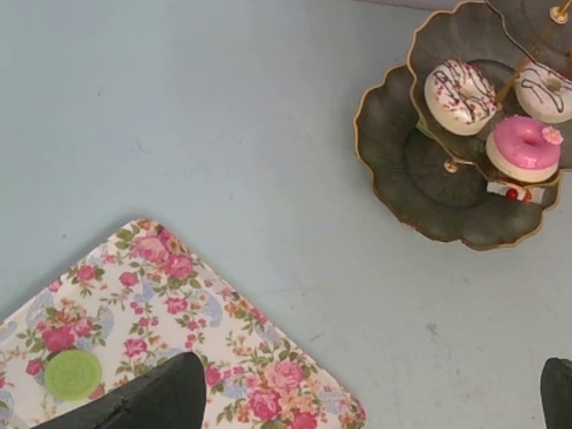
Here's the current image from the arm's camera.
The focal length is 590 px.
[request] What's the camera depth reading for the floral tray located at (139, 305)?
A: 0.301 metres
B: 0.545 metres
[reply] B: 0.545 metres
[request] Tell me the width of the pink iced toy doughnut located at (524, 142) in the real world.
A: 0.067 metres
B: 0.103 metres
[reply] A: 0.067 metres
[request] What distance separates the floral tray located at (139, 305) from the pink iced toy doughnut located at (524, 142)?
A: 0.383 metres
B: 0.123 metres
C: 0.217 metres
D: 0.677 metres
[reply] A: 0.383 metres
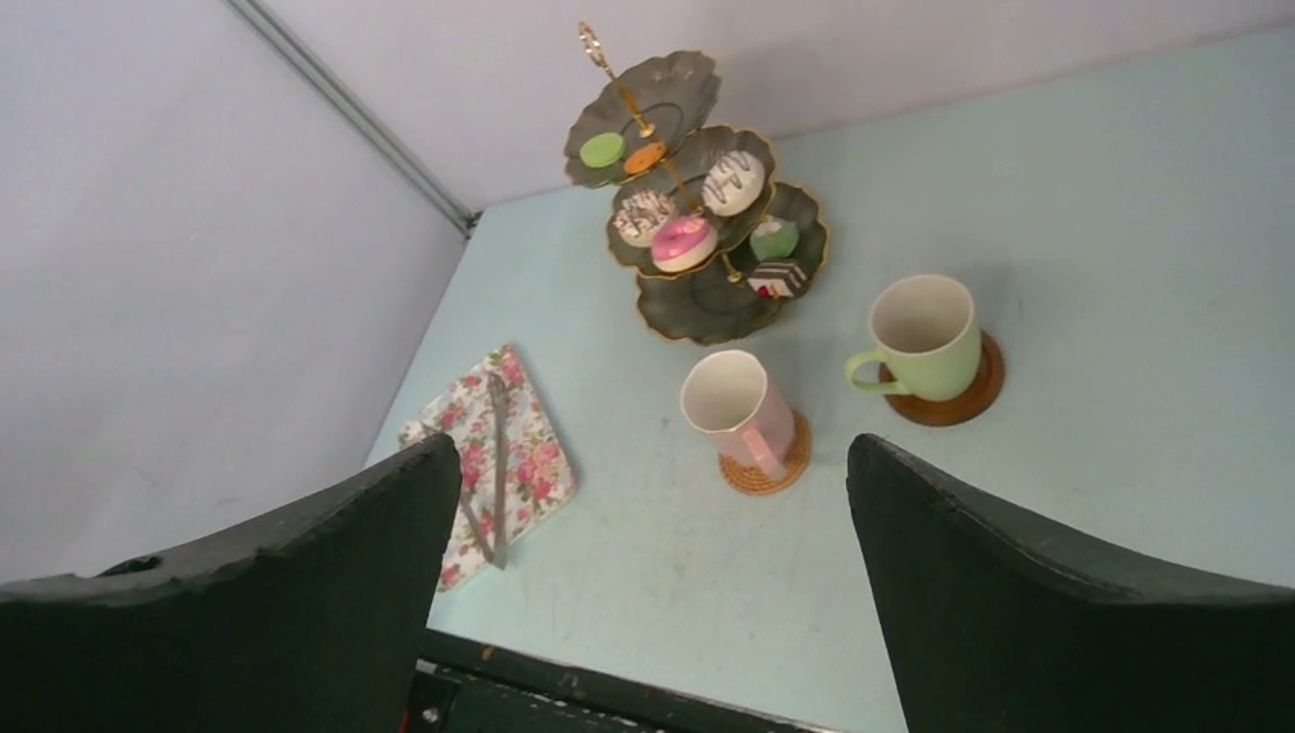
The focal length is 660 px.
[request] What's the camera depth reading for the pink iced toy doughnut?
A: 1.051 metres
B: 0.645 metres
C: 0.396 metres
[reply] B: 0.645 metres
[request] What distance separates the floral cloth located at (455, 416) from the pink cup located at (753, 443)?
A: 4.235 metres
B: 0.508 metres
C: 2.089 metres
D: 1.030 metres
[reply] B: 0.508 metres
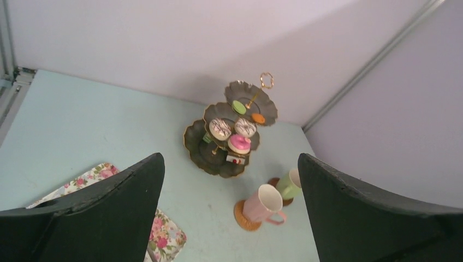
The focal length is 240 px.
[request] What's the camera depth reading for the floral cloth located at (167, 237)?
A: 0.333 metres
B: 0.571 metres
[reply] B: 0.571 metres
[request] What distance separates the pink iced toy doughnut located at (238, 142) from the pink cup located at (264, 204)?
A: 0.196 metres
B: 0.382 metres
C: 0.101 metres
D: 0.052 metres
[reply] A: 0.196 metres
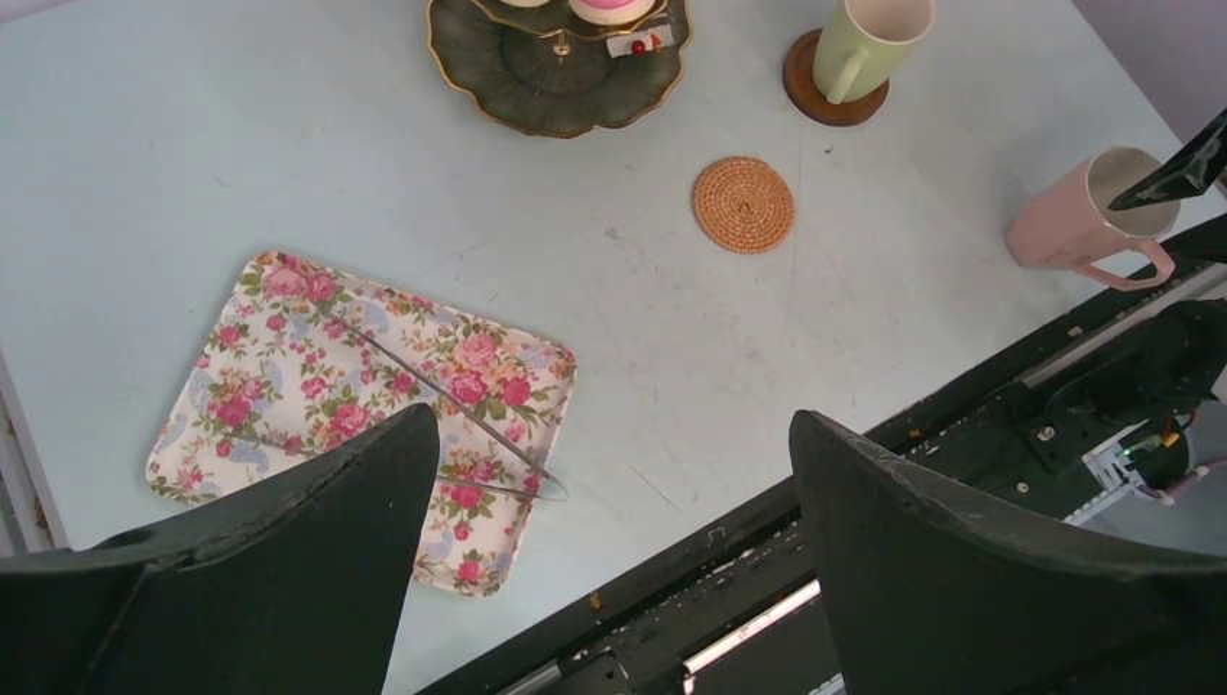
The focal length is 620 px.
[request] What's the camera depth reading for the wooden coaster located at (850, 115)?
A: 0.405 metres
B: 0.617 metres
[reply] B: 0.617 metres
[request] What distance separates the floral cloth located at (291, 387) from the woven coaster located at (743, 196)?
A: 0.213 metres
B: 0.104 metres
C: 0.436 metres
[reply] C: 0.436 metres
